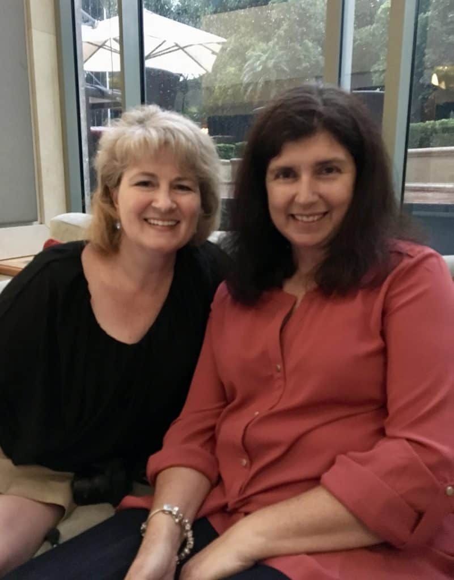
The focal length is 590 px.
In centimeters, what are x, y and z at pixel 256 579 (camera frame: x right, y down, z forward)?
(5, 47, 96)

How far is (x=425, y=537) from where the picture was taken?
3.08ft

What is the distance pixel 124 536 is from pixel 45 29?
2584mm

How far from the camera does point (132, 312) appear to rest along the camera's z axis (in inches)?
54.9

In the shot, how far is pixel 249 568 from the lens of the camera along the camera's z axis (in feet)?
3.25

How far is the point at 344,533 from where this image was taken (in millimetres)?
962

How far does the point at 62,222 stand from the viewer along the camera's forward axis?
77.9 inches

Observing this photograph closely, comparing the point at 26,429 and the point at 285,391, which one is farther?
the point at 26,429

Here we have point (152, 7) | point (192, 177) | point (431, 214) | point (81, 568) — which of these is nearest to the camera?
point (81, 568)

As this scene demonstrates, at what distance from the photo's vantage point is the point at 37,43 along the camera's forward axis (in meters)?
2.86

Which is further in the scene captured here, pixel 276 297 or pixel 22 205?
pixel 22 205

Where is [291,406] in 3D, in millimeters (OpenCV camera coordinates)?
(118, 213, 1076)

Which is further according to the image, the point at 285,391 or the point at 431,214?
the point at 431,214

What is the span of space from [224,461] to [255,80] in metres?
1.73

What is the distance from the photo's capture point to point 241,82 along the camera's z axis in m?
2.49

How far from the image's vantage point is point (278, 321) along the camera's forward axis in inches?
45.1

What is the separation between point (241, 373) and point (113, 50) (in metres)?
2.33

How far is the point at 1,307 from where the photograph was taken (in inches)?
53.5

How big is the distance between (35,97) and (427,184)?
1924mm

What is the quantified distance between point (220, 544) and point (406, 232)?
0.67m

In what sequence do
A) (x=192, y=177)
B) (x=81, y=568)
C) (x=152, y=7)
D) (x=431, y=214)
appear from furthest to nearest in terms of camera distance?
(x=152, y=7)
(x=431, y=214)
(x=192, y=177)
(x=81, y=568)

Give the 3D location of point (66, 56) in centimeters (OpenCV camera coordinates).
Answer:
(-82, -118, 300)

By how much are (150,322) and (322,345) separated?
0.49 meters
